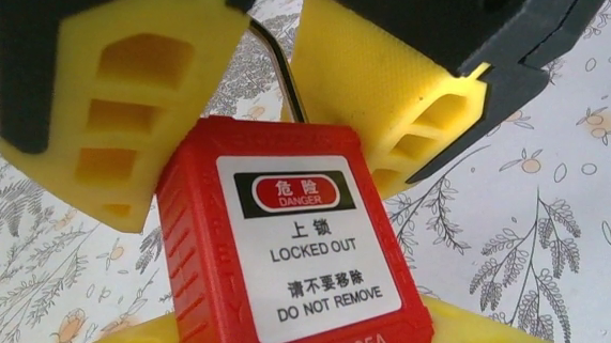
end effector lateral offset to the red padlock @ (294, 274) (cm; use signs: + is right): -0.4
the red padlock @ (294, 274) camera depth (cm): 6.6
